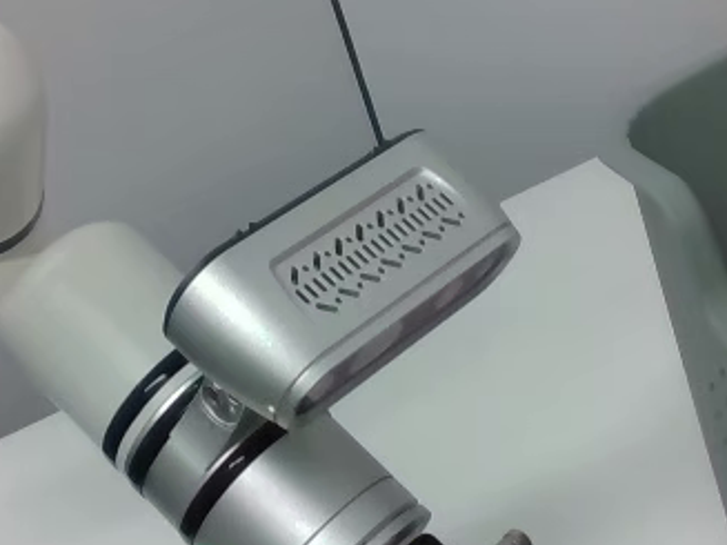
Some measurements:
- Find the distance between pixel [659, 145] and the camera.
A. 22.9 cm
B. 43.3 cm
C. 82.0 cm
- B.
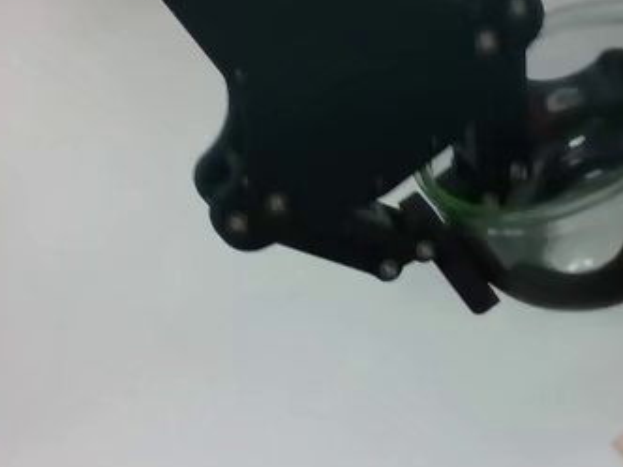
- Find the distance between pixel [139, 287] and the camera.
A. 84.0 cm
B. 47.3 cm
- B.
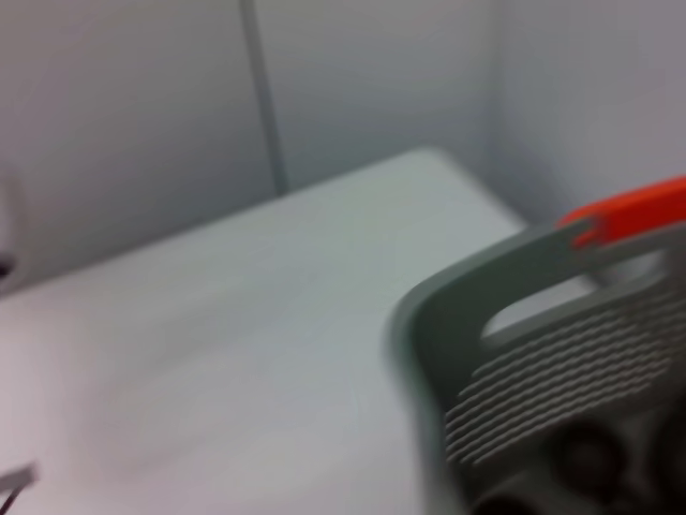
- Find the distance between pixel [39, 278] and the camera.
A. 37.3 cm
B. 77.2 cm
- B.
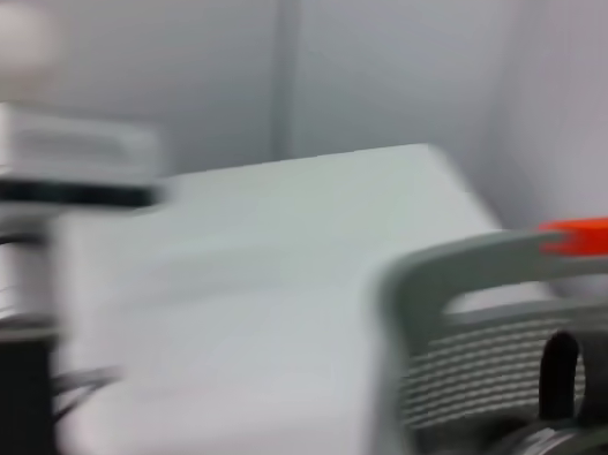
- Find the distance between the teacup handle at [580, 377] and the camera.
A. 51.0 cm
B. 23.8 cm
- A.
